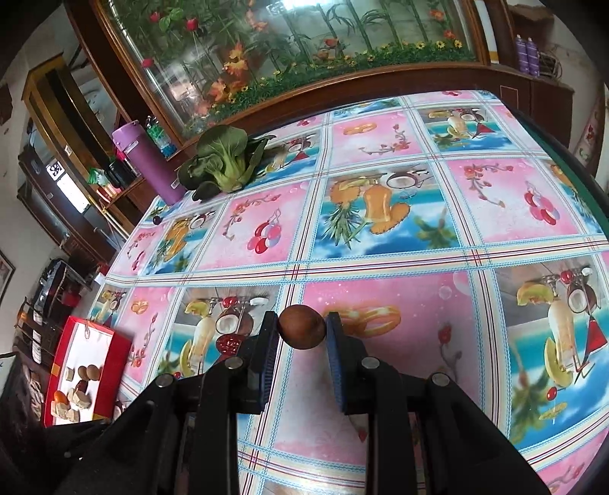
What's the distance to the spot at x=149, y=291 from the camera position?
27.8 centimetres.
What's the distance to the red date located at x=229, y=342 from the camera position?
17.9 centimetres.
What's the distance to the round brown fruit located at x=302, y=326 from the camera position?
11.3 centimetres.
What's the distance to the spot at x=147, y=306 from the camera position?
25.8 centimetres.
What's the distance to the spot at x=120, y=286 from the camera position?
33.5 centimetres.
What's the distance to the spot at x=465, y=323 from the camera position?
11.8 centimetres.
